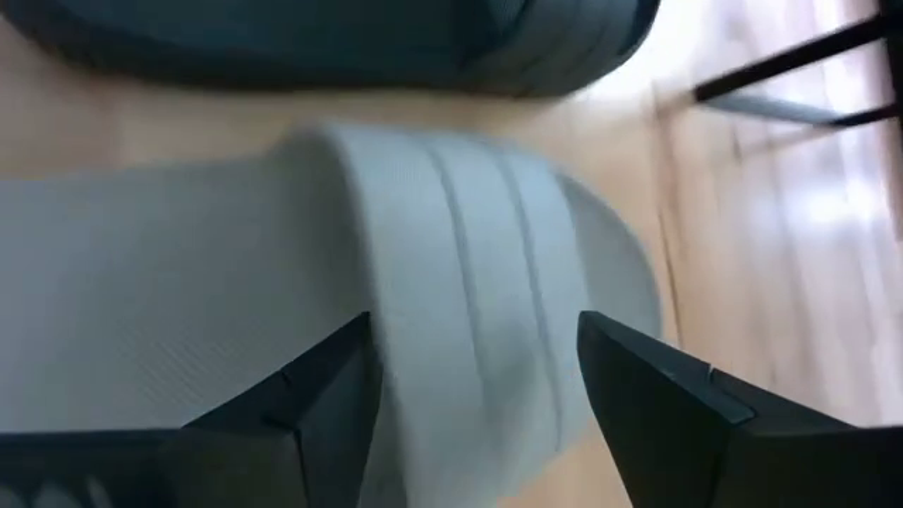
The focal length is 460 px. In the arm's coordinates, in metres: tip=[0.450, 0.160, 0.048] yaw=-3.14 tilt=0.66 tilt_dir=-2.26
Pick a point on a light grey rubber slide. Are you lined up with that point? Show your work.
Light grey rubber slide: at (466, 254)
Going straight down, the gripper lands at: (483, 331)
Gap right in the picture ≈ -0.006 m
Gap up in the picture ≈ 0.019 m
Picture right, in the arm's axes = (cos(yaw), sin(yaw)) = (cos(-3.14), sin(-3.14)) = (-1.000, -0.002)
Picture up, in the arm's axes = (-sin(yaw), cos(yaw)) = (0.002, -1.000)
Move = gap right * picture right + gap up * picture up = -0.006 * (-1.000, -0.002) + 0.019 * (0.002, -1.000) = (0.006, -0.019) m
Goal = tip + move = (0.450, 0.160) + (0.006, -0.019) = (0.456, 0.141) m
Distance to move = sqrt(0.006^2 + (-0.019)^2) = 0.01992 m
Lined up (within 0.02 m)? 0.01992 < 0.02, so yes
